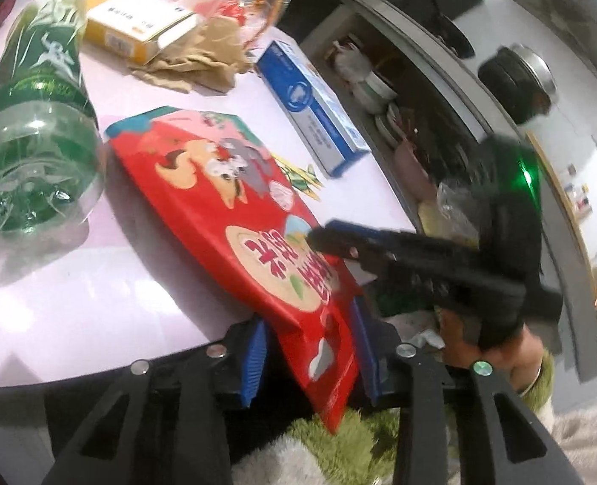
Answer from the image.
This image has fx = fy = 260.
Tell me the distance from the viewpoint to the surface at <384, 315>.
approx. 1019 millimeters
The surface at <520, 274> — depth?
approx. 103 millimeters
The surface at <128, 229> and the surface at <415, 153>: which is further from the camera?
the surface at <415, 153>
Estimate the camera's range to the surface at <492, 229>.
approx. 118 millimeters
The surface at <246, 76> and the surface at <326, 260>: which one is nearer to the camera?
the surface at <326, 260>
